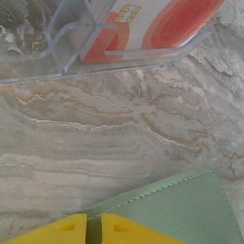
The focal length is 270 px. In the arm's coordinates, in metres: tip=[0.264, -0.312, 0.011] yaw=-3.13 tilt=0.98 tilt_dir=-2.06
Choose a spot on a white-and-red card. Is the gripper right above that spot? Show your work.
White-and-red card: pixel (168, 4)
Where the gripper would land: (75, 229)
Gap right in the picture ≈ 0.024 m
Gap up in the picture ≈ 0.095 m
Picture right, in the arm's axes = (cos(yaw), sin(yaw)) = (cos(-3.13), sin(-3.13)) = (-1.000, -0.012)
Picture up, in the arm's axes = (-sin(yaw), cos(yaw)) = (0.012, -1.000)
Move = gap right × picture right + gap up × picture up = 0.024 × (-1.000, -0.012) + 0.095 × (0.012, -1.000) = (-0.023, -0.095) m
New position = tip + move = (0.264, -0.312) + (-0.023, -0.095) = (0.241, -0.407) m
Distance to move = √((-0.023)² + (-0.095)²) = 0.098 m
Lined up (within 0.02 m)? 0.098 ≥ 0.02, so no
